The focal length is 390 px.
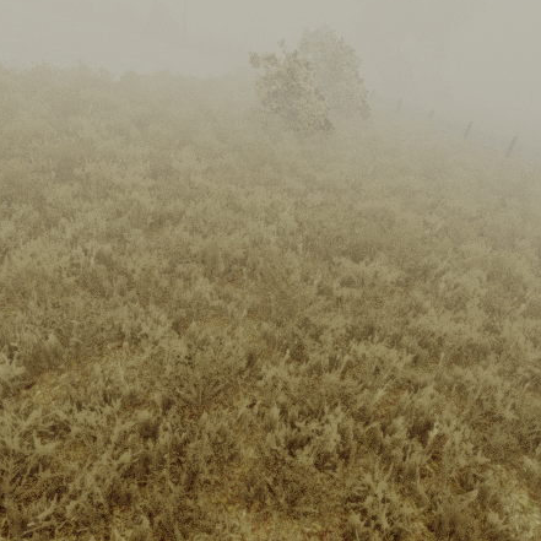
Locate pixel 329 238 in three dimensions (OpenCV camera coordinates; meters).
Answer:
(0.93, -0.51, 6.03)

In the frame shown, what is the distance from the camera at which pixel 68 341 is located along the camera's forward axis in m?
3.81

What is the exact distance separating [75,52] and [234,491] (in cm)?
2528

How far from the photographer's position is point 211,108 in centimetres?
1230

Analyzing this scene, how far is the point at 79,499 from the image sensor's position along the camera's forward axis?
2383mm

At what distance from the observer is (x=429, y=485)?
328cm

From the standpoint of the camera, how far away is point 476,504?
3224 mm

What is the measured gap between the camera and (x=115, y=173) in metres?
6.46

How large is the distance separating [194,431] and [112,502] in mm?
658

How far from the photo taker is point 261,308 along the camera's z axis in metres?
4.85

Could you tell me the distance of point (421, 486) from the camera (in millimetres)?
3294

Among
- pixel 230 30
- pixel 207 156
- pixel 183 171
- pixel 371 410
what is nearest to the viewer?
pixel 371 410

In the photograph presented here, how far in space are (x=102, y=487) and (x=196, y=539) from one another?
71cm

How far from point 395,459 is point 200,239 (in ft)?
10.1

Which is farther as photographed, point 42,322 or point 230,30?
point 230,30

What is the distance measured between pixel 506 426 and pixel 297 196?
538 centimetres

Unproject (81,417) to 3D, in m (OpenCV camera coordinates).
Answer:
(-1.24, 0.97, 2.81)

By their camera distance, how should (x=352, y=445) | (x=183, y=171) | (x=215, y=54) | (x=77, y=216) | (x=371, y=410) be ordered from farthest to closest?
(x=215, y=54)
(x=183, y=171)
(x=77, y=216)
(x=371, y=410)
(x=352, y=445)

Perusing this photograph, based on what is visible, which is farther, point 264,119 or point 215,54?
point 215,54

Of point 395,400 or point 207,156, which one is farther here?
point 207,156

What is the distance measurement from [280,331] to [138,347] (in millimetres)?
1439
